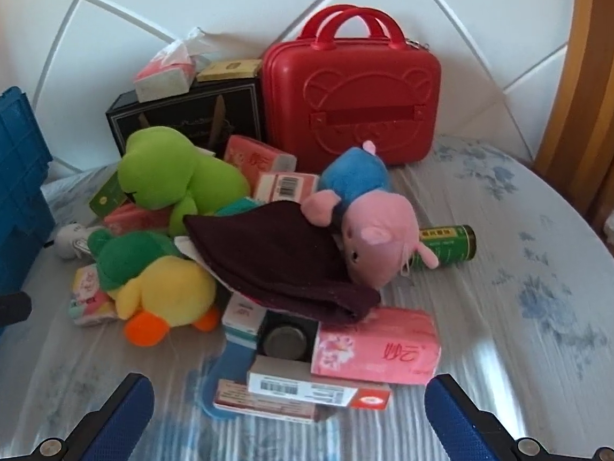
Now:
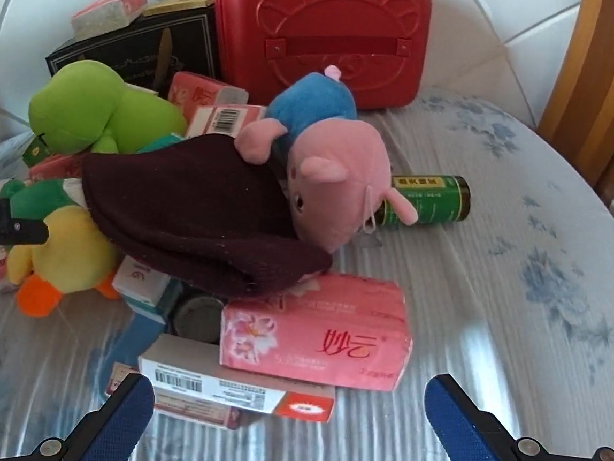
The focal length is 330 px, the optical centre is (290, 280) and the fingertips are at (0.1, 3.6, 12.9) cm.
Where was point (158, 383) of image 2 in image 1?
[261, 391]
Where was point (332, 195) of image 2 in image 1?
[380, 252]
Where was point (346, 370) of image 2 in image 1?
[399, 371]
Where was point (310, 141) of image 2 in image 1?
[361, 210]
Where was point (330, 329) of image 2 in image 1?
[388, 343]
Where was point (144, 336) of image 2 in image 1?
[237, 358]
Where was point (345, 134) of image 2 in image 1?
[386, 204]
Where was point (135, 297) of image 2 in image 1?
[240, 328]
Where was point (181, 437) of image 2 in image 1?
[274, 432]
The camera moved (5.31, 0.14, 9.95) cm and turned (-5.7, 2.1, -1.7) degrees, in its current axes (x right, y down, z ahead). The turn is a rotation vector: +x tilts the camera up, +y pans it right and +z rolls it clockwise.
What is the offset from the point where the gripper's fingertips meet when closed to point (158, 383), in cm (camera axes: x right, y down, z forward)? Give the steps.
Match in image 1: (261, 391)
Lens distortion: too large to triangulate
Estimated depth: about 21.6 cm
Right of the camera: about -9.5 cm
Down from the camera: about 7.4 cm
Offset = (right, down, depth) - fingertips = (-9.5, 7.4, 21.6) - (0.1, 3.6, 12.9) = (-9.6, 3.8, 8.7) cm
Between the fingers? no
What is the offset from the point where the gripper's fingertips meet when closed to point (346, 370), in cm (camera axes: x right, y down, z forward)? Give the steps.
Match in image 1: (399, 371)
Lens distortion: too large to triangulate
Estimated depth: about 19.9 cm
Right of the camera: about 3.5 cm
Down from the camera: about 5.7 cm
Offset = (right, down, depth) - fingertips = (3.5, 5.7, 19.9) - (0.1, 3.6, 12.9) = (3.4, 2.1, 7.0) cm
Between the fingers? no
